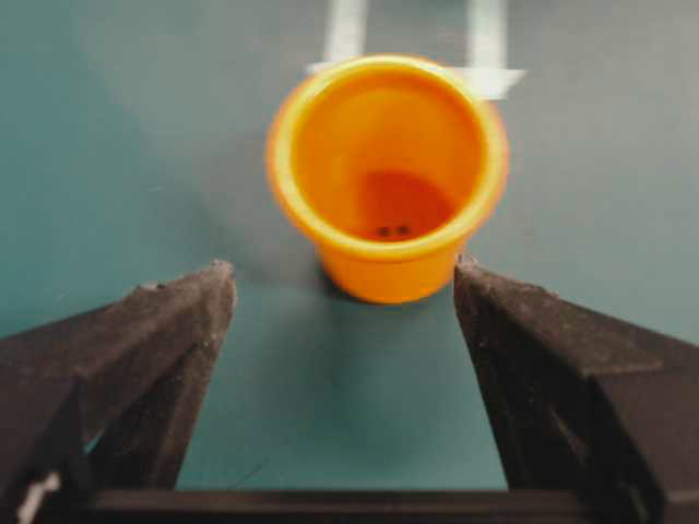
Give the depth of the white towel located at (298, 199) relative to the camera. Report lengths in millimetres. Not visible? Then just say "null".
null
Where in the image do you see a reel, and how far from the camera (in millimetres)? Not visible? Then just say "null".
null
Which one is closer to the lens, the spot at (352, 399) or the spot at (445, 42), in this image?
Of the spot at (352, 399) and the spot at (445, 42), the lower depth value goes to the spot at (352, 399).
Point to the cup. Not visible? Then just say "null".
(388, 175)
